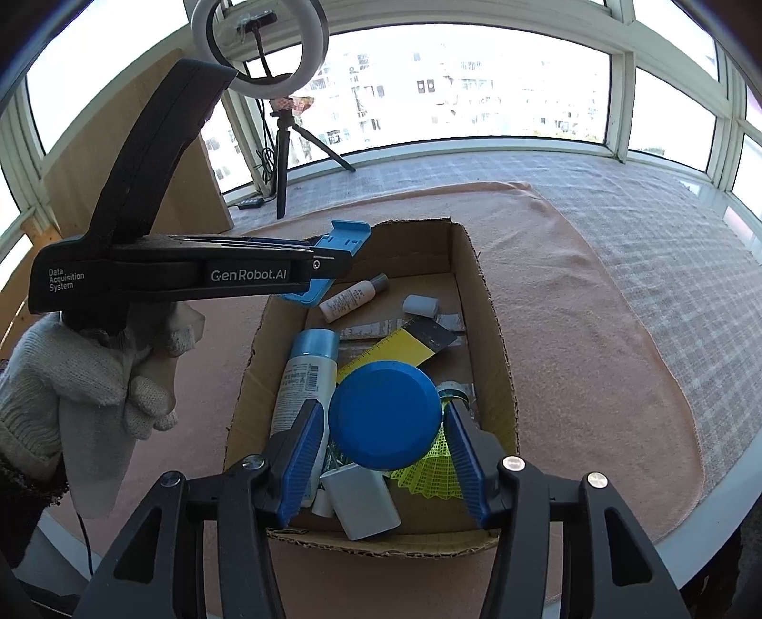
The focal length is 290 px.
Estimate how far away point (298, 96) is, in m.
0.37
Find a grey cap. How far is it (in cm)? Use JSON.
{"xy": [380, 283], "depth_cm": 28.4}
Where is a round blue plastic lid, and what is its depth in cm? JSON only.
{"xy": [385, 414], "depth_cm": 10.7}
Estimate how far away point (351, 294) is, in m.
0.27
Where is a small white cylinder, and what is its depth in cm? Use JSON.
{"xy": [420, 306], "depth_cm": 25.7}
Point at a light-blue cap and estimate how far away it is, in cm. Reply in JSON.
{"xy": [316, 344], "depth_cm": 23.7}
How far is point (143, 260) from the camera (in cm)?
6.8
